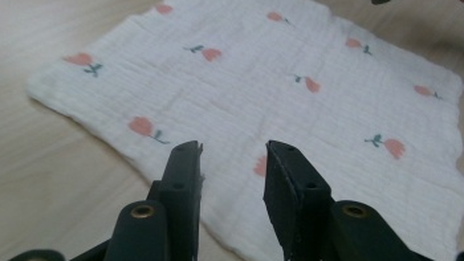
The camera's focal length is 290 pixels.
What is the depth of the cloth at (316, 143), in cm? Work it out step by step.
Physical size ≈ 28.4 cm
Edge pixels: (139, 16), (456, 243)
Size in the image = sqrt((456 - 139)^2 + (243 - 16)^2) = 390 px
Distance from the camera = focal length * physical size / size in the image = 290 * 28.4 / 390 = 21.1 cm
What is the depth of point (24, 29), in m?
0.219
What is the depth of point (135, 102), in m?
0.195
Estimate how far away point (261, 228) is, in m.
0.159
